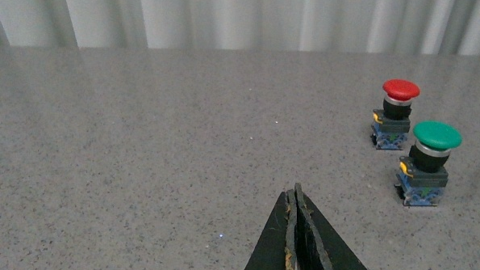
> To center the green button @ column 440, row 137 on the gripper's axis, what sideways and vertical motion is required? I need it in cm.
You'd move 14.4 cm right and 7.4 cm down.
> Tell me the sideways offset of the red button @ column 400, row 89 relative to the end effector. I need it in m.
Around 0.142 m right.
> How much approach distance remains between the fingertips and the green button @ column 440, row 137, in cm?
I'd say 15.3 cm.
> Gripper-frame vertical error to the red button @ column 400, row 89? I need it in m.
The gripper should go 0.067 m down.
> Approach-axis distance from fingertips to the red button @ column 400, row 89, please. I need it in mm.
Around 239 mm to go.
